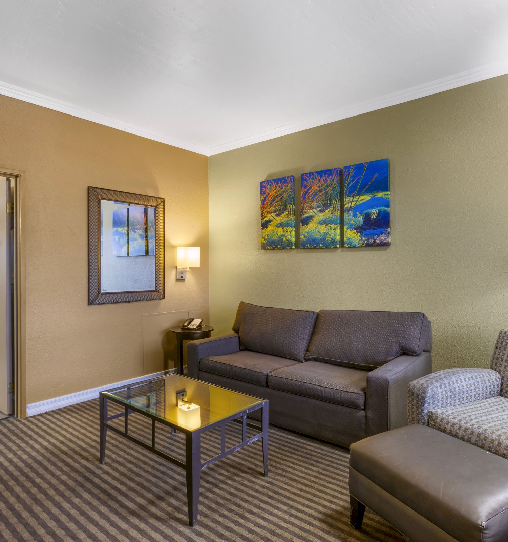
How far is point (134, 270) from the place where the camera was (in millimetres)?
4012

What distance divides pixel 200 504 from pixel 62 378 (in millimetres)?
2054

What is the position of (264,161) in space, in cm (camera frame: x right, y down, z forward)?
(11, -120, 432)

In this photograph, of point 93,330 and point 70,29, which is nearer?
point 70,29

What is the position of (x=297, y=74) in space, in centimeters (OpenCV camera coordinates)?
(33, -149, 297)

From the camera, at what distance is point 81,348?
3.63 m

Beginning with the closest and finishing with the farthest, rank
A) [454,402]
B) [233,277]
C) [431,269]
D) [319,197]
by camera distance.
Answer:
[454,402], [431,269], [319,197], [233,277]

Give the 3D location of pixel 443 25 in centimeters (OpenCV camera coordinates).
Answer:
(115, -149, 239)

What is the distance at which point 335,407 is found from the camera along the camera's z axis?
2.64 metres

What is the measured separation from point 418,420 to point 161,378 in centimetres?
177

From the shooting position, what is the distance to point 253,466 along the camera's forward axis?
96.2 inches

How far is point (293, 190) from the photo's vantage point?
4.01 metres

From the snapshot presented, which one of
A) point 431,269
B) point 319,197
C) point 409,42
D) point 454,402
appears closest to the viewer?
point 454,402

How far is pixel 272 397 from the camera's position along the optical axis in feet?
9.75

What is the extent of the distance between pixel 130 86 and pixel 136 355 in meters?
2.54

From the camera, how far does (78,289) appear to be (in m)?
3.61

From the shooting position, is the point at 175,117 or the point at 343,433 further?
the point at 175,117

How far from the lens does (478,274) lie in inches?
117

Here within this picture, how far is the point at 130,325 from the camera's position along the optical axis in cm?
402

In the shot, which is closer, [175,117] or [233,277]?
[175,117]

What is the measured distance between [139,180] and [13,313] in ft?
5.66

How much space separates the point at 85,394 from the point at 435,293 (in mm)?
3214

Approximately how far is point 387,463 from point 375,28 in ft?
7.98
